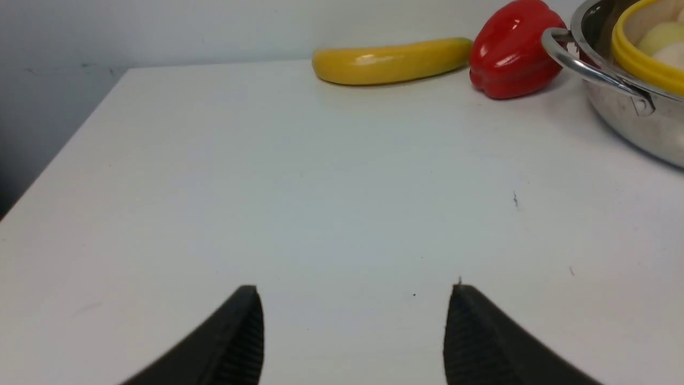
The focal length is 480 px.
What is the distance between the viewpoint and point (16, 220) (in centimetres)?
36.0

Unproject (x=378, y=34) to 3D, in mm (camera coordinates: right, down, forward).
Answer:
(39, -170, 524)

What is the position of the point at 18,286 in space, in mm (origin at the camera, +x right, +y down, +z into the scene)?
(-205, 59, 309)

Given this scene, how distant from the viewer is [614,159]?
0.37m

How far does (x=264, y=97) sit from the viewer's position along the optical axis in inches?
18.95

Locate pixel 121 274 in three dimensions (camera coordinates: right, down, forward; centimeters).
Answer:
(-14.0, 5.3, 31.2)

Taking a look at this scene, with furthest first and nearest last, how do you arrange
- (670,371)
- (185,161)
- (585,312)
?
(185,161), (585,312), (670,371)

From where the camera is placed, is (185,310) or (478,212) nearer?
(185,310)

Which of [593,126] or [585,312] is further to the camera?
[593,126]

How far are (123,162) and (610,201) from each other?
375 mm

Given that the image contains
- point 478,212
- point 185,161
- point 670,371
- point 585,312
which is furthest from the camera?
point 185,161

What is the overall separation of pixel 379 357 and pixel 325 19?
0.37m

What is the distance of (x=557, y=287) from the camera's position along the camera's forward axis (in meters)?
0.28

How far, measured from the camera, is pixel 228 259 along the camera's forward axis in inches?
12.45

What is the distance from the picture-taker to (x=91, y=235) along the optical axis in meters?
0.34

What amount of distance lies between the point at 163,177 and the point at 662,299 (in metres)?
0.35

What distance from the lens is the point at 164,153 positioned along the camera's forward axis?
41.6 centimetres

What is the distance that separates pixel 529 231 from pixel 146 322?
24.4 centimetres

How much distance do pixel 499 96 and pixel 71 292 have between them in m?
0.37

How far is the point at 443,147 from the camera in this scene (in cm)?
39.8

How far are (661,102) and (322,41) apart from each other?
33.0 cm

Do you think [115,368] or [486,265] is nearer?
[115,368]

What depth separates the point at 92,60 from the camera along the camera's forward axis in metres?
0.54
